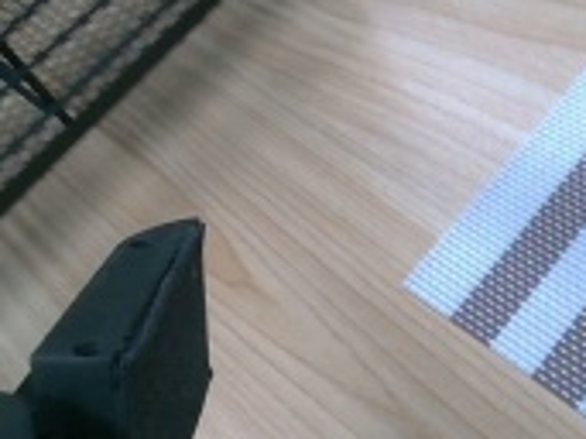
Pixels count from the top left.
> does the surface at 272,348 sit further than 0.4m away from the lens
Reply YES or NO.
NO
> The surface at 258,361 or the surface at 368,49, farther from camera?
the surface at 368,49
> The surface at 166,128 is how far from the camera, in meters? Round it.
0.23m
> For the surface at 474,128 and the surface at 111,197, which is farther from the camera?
the surface at 111,197
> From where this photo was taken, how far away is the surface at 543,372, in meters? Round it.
0.16m
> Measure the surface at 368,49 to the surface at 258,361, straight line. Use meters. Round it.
0.10m
